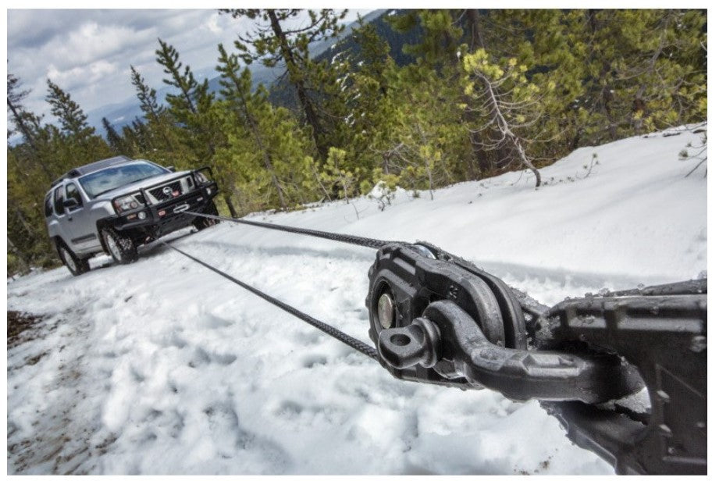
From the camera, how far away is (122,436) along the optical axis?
2.85m

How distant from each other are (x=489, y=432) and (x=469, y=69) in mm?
5141

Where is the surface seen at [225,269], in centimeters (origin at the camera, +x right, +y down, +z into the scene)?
(-206, 46, 641)

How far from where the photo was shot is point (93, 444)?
287 centimetres

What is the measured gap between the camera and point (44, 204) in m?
11.2

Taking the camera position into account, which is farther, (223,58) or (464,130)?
(223,58)

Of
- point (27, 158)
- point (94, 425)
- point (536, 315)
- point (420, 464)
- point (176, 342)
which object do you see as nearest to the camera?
point (536, 315)

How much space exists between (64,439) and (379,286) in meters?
3.05

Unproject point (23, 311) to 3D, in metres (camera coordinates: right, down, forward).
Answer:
(-6.15, 1.31, 7.52)

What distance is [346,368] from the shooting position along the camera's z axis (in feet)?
9.08

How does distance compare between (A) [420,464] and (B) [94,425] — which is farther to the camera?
(B) [94,425]

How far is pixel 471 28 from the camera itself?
11180 mm

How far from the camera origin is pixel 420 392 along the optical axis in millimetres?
2369

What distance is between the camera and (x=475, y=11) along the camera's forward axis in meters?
11.0

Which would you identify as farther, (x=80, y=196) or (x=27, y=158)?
(x=27, y=158)

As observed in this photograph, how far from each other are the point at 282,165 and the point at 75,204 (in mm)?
11444

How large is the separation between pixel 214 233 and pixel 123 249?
1.93m

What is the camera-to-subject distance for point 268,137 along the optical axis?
20.3 meters

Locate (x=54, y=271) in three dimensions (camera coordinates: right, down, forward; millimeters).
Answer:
(-10387, 1062, 13992)

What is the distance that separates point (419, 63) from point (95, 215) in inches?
372

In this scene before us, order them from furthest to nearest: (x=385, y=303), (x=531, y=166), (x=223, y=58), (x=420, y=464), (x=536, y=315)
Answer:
(x=223, y=58) > (x=531, y=166) > (x=420, y=464) > (x=385, y=303) > (x=536, y=315)

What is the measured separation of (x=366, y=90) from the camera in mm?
19266

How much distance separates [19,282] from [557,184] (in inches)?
683
